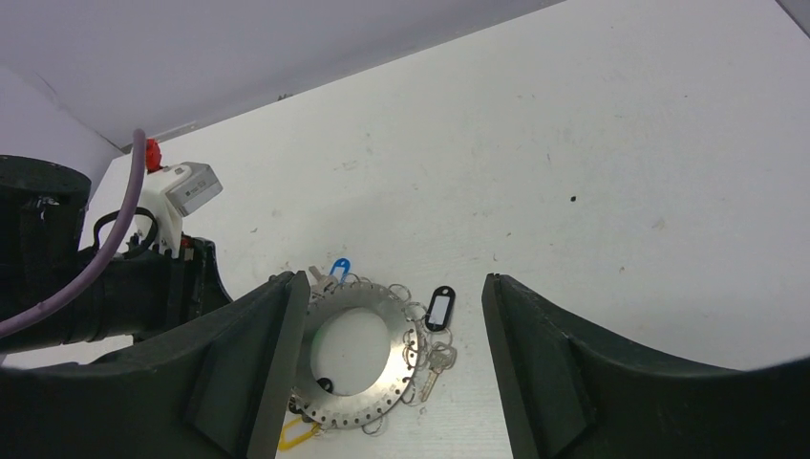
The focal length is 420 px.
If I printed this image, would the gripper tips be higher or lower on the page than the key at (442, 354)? The gripper tips are higher in the image.
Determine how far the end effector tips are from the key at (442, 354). Around 0.247 m, I'd say.
